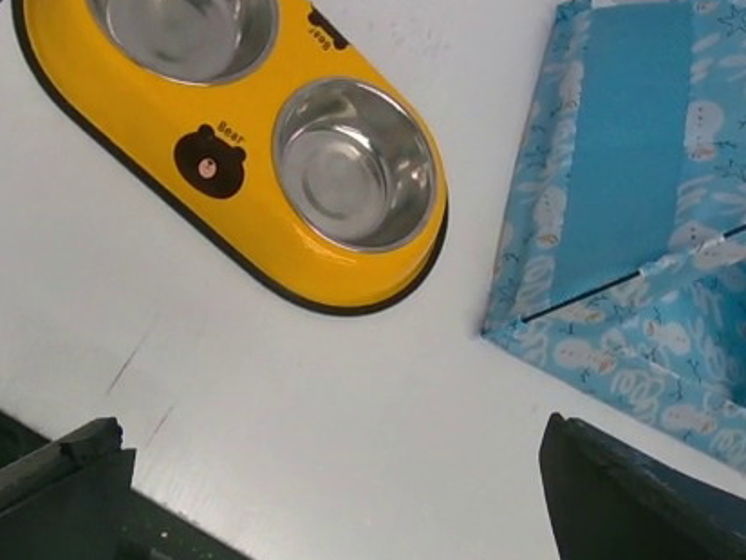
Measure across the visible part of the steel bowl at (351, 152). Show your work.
True size ~ 13.9 cm
Opposite edges: (289, 99), (420, 230)
Size in pixels = sqrt((420 - 289)**2 + (230 - 99)**2) = 185 px
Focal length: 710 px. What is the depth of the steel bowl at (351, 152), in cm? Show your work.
Distance = focal length * true size / size in pixels = 710 * 13.9 / 185 = 53.3 cm
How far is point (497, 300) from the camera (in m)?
0.606
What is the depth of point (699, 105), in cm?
57.4
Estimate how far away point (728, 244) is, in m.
0.507
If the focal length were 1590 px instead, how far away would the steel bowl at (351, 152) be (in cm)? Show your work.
Distance = focal length * true size / size in pixels = 1590 * 13.9 / 185 = 119.5 cm
